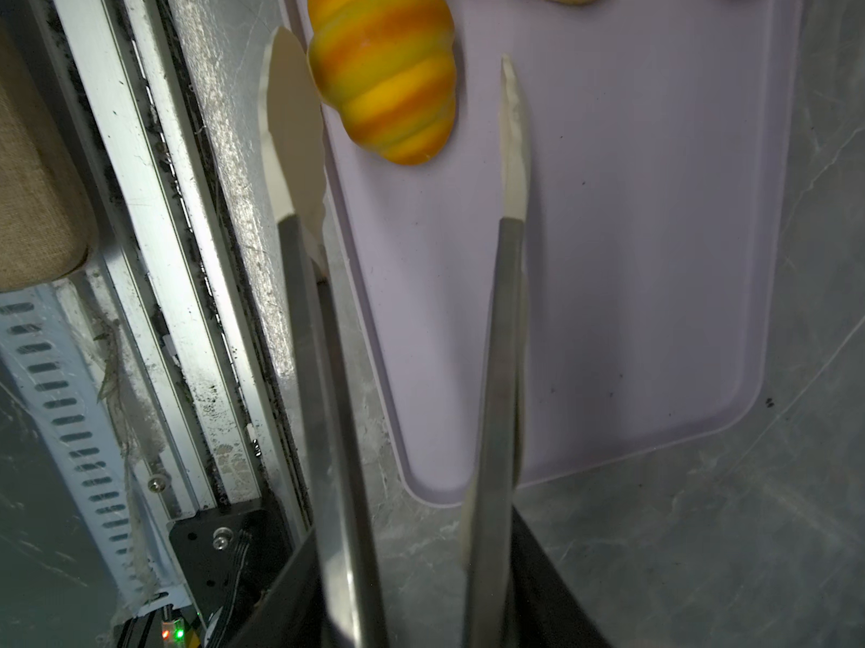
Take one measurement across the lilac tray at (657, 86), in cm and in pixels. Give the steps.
Physical size ≈ 28.6 cm
Opposite edges: (346, 252), (774, 252)
Size in pixels = 774 - 346 = 428 px
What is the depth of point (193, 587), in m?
0.252
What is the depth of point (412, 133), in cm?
17.3
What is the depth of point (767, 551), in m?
0.340
